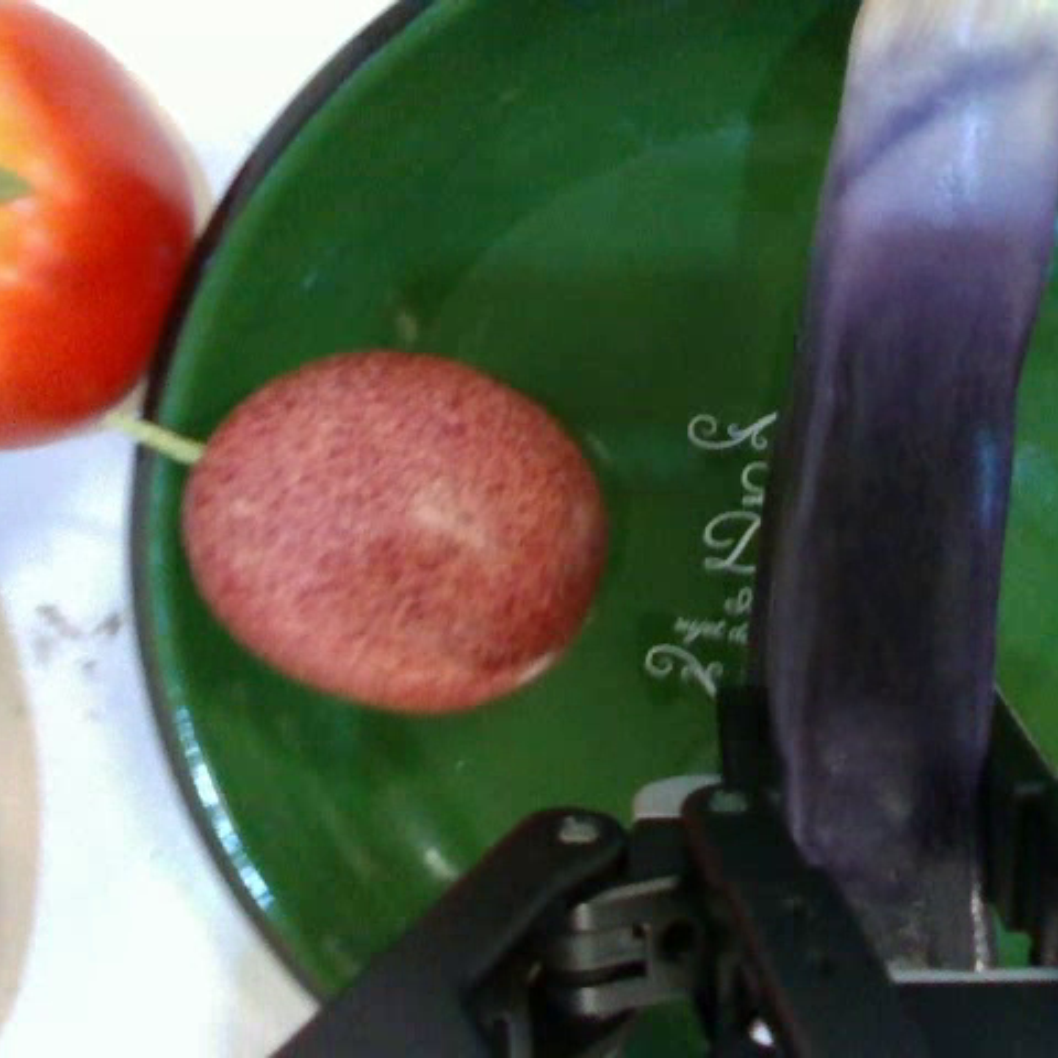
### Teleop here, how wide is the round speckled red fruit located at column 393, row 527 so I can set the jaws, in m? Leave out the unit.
0.065

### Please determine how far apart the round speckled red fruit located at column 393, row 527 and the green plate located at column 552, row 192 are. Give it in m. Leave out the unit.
0.081

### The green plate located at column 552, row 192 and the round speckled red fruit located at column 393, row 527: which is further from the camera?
green plate

